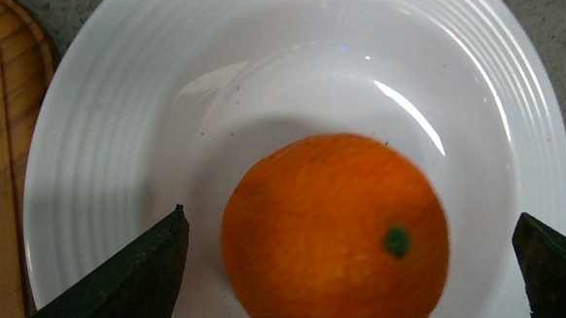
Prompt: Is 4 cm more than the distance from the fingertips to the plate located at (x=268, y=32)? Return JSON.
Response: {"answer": false}

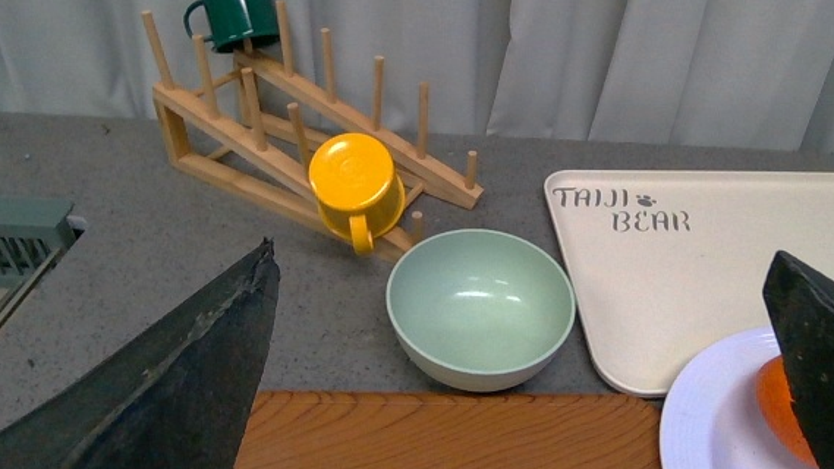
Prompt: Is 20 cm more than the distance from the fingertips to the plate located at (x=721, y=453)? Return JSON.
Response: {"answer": false}

